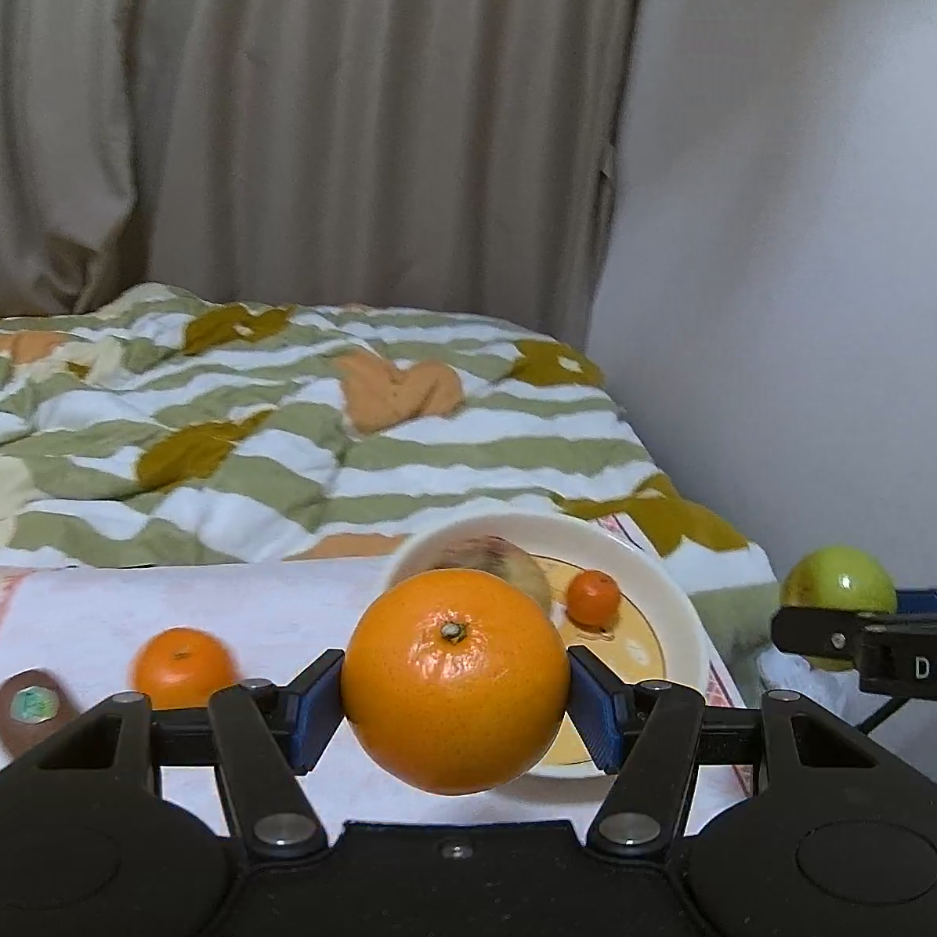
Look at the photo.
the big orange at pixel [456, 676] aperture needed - 5.2 cm
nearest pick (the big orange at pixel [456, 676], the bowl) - The big orange
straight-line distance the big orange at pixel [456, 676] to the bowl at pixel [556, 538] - 29.9 cm
